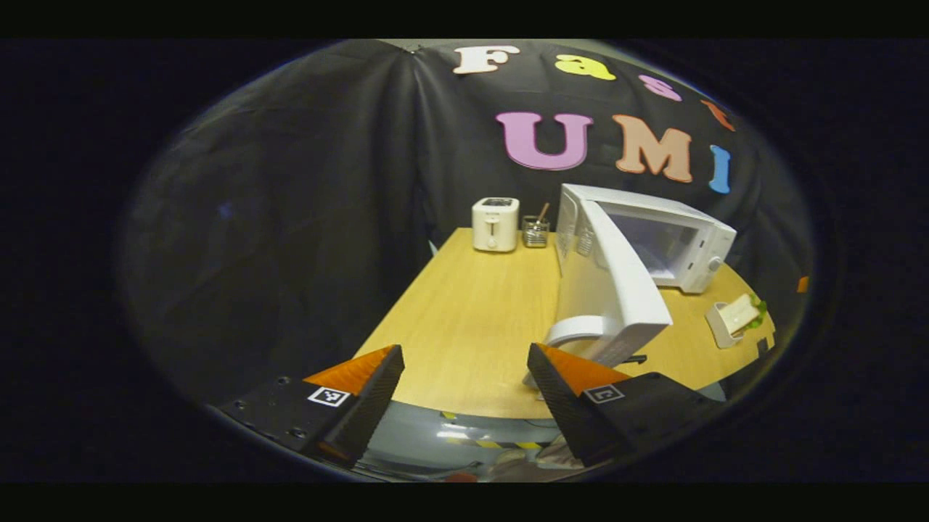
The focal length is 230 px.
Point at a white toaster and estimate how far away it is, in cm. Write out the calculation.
Location: (495, 211)
Opposite edges: (472, 224), (517, 224)
Size in pixels = 517 - 472 = 45 px
Real size ≈ 12.3 cm
Distance from the camera = focal length · real size / size in pixels = 230 · 12.3 / 45 = 62.9 cm
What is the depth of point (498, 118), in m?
0.652
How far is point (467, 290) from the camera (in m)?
0.507
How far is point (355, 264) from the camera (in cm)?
60.6
